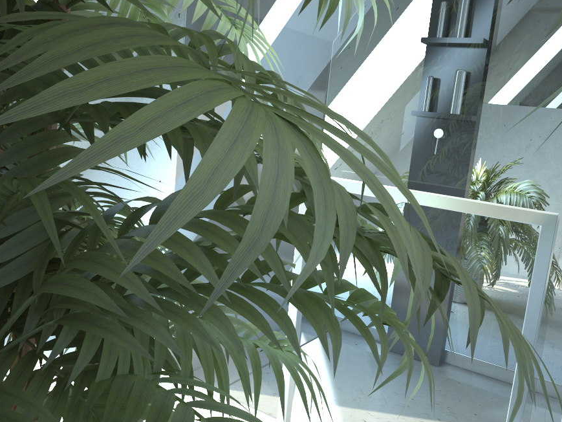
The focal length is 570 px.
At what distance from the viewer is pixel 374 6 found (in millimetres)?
690

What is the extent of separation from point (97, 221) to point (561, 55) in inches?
49.6

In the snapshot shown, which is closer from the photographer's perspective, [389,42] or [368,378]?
[389,42]

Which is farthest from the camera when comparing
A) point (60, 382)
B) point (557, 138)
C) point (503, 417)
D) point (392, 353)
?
point (392, 353)

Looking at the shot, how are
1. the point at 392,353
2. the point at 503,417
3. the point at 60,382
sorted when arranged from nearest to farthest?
the point at 60,382 → the point at 503,417 → the point at 392,353

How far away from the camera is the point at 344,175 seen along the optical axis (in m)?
1.62

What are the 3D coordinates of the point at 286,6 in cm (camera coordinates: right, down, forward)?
(2, -60, 167)

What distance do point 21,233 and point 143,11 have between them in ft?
1.55

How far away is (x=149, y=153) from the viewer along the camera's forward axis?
6.67 feet

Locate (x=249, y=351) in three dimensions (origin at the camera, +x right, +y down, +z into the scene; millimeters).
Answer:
(-30, 131, 538)

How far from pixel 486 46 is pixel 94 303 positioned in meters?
1.26

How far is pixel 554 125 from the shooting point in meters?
1.31

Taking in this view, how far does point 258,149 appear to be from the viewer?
407 mm

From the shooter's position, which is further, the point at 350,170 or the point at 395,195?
the point at 350,170

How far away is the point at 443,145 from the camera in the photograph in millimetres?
1454

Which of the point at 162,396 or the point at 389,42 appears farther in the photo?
the point at 389,42

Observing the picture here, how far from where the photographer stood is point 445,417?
1.51 metres

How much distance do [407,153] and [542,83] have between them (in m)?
0.35

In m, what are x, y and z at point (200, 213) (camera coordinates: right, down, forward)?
(-0.06, 0.00, 0.43)

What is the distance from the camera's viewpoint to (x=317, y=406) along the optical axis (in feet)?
1.74

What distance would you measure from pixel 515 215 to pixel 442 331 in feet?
1.32

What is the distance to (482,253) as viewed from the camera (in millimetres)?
1425

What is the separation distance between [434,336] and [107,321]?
124 cm
